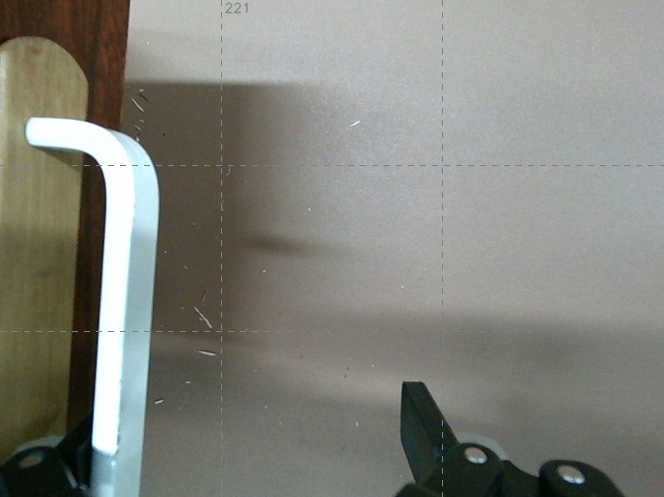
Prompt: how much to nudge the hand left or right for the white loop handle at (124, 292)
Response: Left by 0.033 m

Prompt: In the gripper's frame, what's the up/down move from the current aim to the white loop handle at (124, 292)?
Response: Up by 0.051 m

